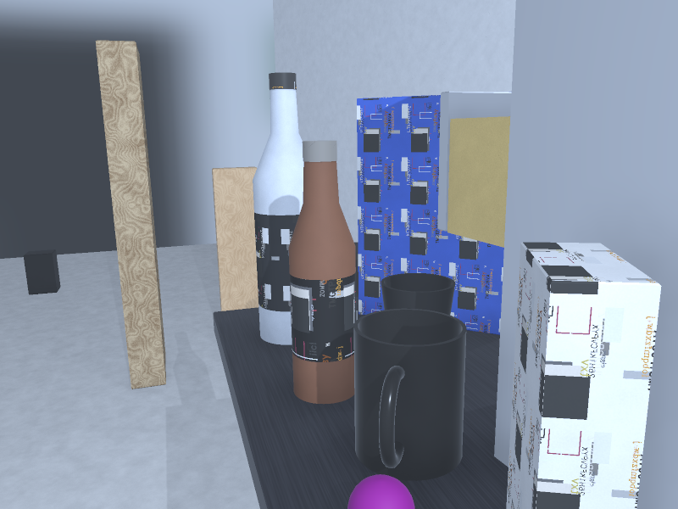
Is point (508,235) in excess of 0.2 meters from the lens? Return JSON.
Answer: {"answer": true}
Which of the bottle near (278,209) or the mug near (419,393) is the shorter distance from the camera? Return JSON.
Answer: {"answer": "mug"}
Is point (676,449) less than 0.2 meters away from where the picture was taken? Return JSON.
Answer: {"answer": false}
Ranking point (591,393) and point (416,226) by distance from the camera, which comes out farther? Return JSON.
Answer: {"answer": "point (416,226)"}
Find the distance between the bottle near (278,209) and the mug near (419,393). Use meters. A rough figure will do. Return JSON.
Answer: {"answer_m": 0.30}
